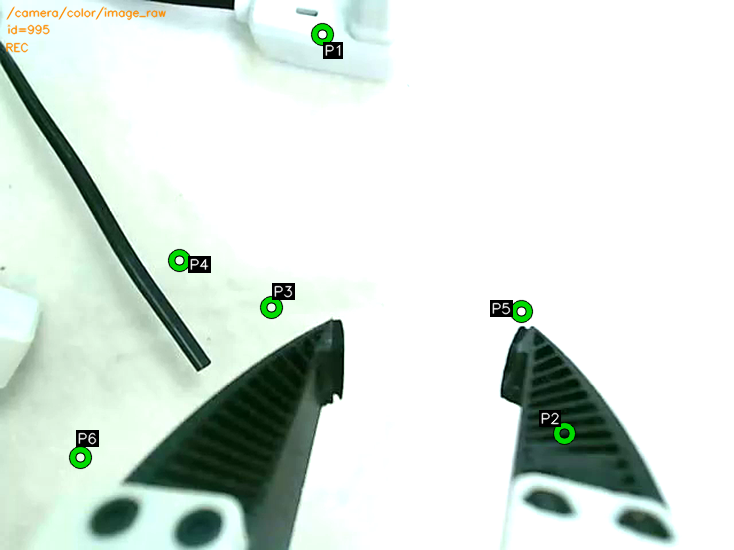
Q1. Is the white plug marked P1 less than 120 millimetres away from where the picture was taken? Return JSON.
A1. {"answer": false}

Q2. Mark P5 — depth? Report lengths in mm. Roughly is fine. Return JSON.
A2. {"answer_mm": 174}

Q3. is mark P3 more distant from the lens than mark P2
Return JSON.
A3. {"answer": true}

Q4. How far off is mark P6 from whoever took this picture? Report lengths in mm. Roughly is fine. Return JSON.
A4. {"answer_mm": 170}

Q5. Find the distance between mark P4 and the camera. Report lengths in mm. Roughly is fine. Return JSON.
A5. {"answer_mm": 175}

